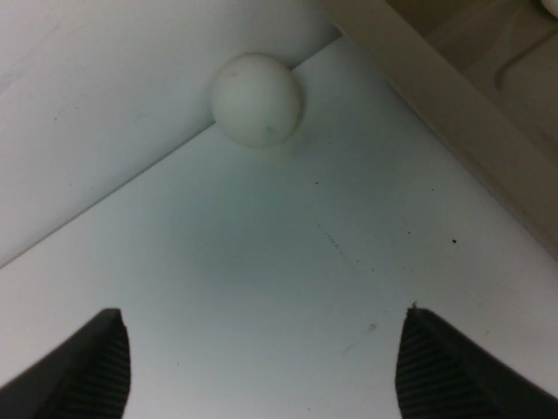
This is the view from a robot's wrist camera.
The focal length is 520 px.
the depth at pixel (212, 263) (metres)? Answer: 0.243 metres
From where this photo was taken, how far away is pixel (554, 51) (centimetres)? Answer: 25.9 centimetres
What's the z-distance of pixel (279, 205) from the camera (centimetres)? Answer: 24.7 centimetres
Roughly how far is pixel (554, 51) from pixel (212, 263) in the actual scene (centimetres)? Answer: 19.1 centimetres
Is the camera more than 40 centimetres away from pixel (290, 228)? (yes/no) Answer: No
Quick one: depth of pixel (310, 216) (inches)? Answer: 9.6 inches
